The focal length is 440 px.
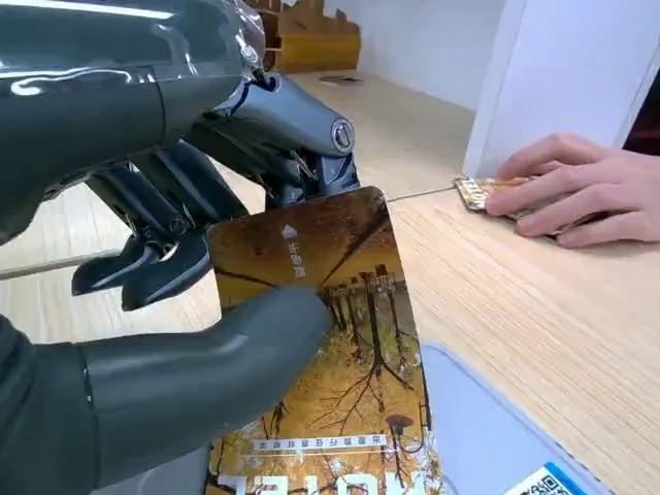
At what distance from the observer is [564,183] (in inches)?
10.09

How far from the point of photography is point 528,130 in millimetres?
318

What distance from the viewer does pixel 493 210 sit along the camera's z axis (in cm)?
27.9

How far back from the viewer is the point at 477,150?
12.38 inches

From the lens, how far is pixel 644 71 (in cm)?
34.7

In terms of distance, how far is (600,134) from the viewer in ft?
1.170
